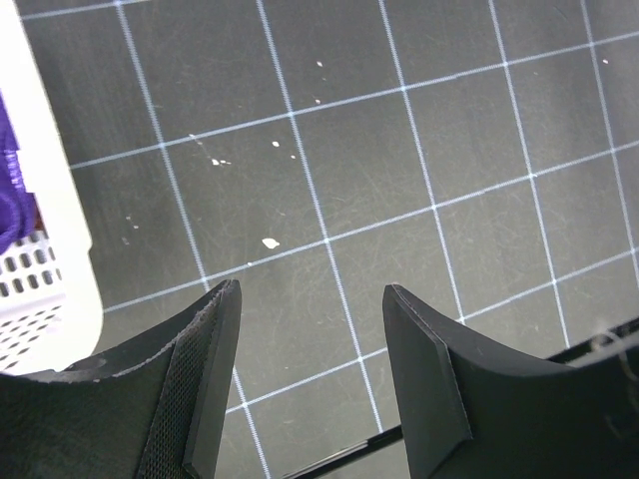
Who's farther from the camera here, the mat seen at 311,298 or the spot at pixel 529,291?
the spot at pixel 529,291
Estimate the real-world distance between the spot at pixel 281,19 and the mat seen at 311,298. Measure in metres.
~0.230 m
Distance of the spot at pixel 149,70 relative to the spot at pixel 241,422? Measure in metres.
~0.286 m
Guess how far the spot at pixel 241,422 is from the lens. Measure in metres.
~0.319 m
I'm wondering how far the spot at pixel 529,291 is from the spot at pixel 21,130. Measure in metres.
~0.413 m
